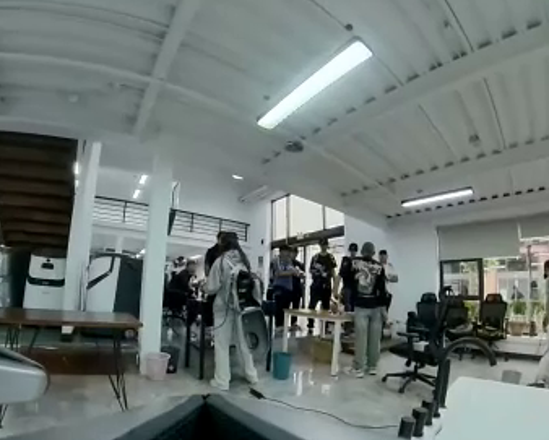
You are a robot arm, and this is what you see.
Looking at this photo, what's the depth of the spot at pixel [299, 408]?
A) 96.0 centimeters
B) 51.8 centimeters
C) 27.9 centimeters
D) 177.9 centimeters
D)
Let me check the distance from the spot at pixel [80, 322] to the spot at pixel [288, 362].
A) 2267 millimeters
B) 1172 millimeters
A)
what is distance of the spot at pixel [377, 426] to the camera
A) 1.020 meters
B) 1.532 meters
B)
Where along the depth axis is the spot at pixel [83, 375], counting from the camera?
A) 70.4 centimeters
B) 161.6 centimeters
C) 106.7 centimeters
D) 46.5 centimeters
B)
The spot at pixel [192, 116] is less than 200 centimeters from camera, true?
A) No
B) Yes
A)
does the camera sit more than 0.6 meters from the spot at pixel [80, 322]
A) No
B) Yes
B)
